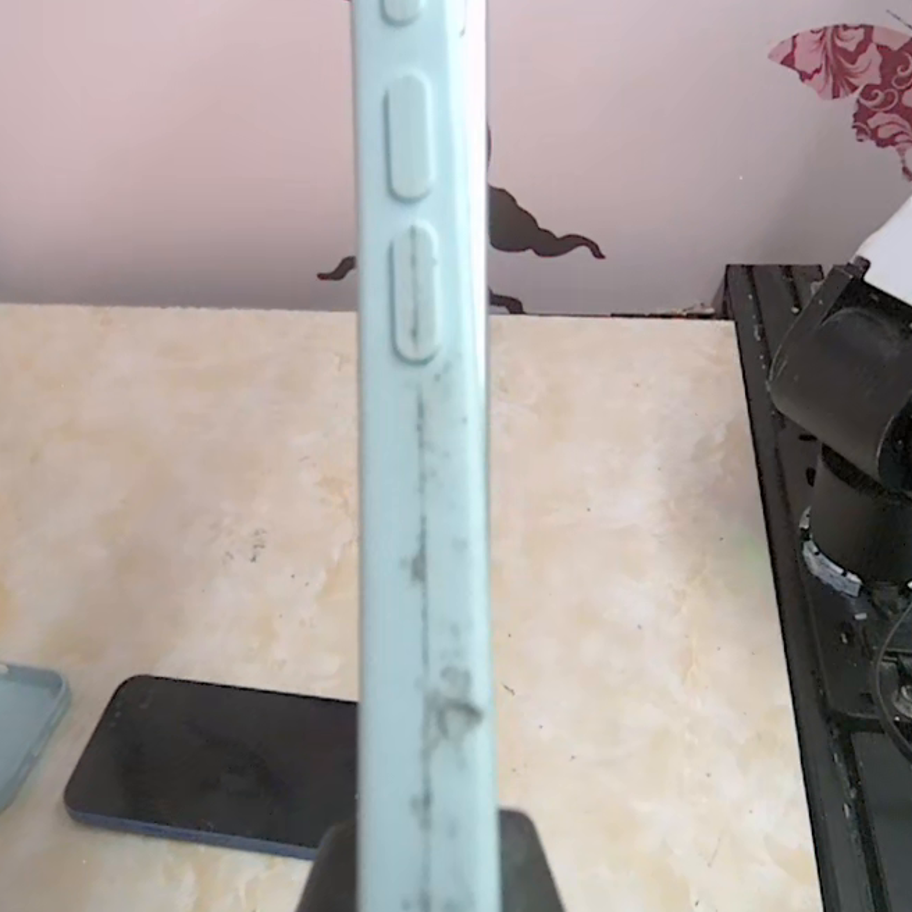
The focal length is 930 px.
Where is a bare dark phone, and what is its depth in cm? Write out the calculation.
Pixel: (209, 765)
Edge pixels: (204, 842), (225, 686)
Span in pixels = sqrt((225 - 204)^2 + (842 - 686)^2) = 157 px
Physical span ≈ 6.9 cm
Depth = focal length * physical span / span in pixels = 930 * 6.9 / 157 = 40.9 cm
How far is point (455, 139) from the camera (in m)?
0.077
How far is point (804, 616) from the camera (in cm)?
47.1
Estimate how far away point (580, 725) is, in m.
0.438
